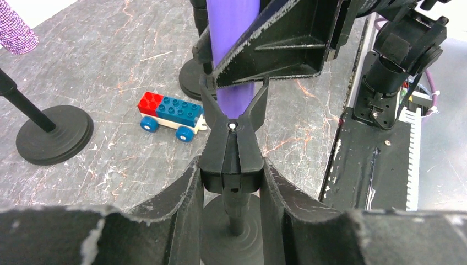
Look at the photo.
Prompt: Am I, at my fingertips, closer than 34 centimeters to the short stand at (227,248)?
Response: Yes

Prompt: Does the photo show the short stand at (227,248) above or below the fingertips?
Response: Below

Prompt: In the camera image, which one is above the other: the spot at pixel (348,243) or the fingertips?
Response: The fingertips

